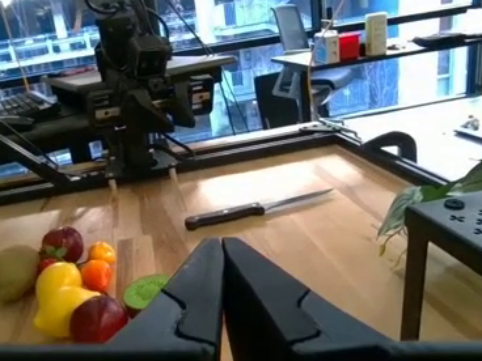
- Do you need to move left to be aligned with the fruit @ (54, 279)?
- Yep
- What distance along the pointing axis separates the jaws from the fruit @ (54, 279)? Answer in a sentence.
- In the gripper's forward direction, the gap from the tips to the fruit @ (54, 279) measures 25.5 centimetres.
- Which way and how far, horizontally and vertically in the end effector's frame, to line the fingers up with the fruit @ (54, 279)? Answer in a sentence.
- To line the gripper up with the fruit @ (54, 279) in its own frame, it should move 14.0 centimetres to the left and 17.9 centimetres down.
